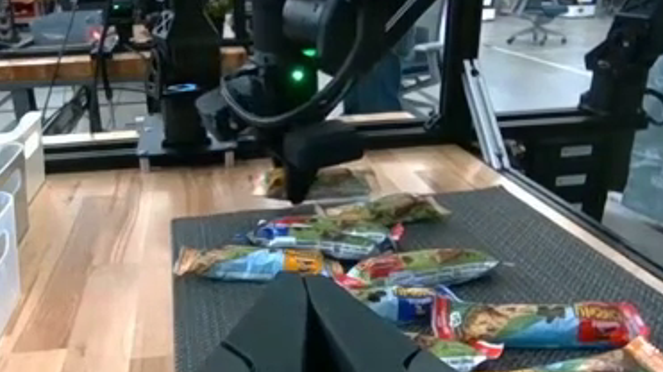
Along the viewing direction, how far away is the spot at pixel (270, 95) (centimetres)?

About 51.6 centimetres.

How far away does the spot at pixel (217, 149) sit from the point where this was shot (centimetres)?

Close to 74.9 centimetres.

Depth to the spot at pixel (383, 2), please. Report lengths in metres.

Estimated at 0.459 metres.

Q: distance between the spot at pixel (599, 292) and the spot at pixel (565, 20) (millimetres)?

Roughly 4684 millimetres in a straight line.

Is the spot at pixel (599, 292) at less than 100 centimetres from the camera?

Yes

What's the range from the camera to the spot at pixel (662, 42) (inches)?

Depth: 32.4 inches.

